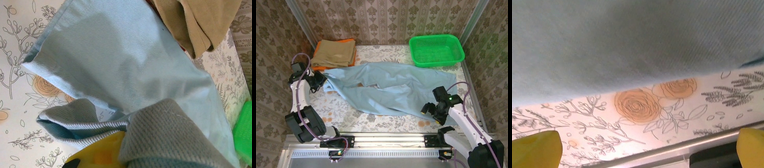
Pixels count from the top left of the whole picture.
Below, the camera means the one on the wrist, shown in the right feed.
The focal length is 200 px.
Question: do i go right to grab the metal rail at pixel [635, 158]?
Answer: no

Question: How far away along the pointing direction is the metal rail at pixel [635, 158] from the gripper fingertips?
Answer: 2.9 inches.

